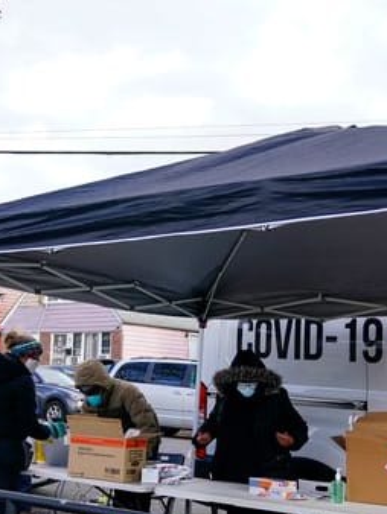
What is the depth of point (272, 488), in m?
4.469
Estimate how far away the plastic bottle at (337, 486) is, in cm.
436.7
